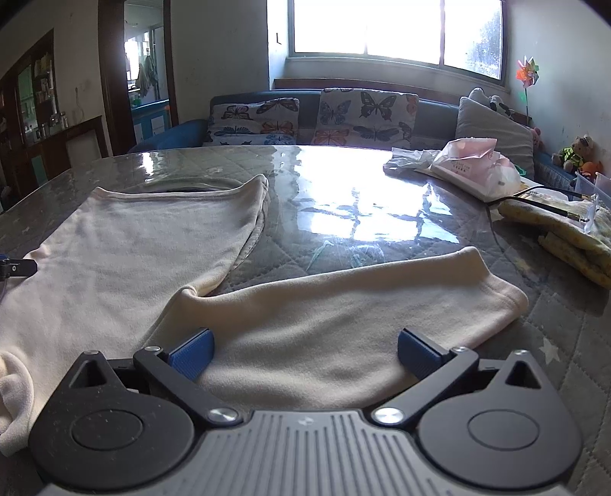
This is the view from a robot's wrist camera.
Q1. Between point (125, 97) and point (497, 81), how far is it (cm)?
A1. around 352.8 cm

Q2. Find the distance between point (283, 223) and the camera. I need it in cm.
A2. around 26.4 cm

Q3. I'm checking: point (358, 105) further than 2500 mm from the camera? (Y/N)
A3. N

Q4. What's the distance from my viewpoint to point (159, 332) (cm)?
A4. around 14.3 cm

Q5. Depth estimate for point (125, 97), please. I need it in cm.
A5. around 196.8 cm

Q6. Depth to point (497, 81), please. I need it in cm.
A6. around 176.2 cm

